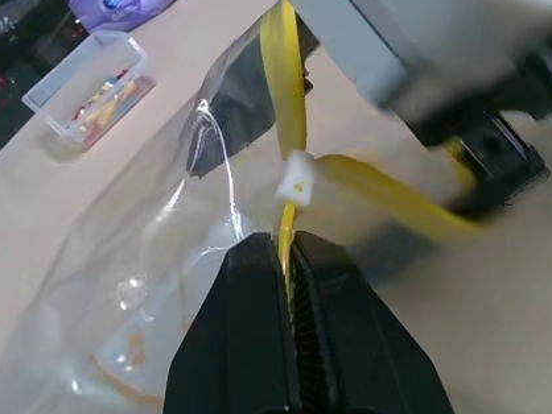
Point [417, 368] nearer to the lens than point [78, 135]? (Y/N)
Y
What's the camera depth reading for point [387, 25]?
77 mm
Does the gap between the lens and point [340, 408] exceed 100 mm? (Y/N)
N
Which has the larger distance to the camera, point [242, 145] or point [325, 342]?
Point [242, 145]
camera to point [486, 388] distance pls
152 mm
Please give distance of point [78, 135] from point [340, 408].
435 mm
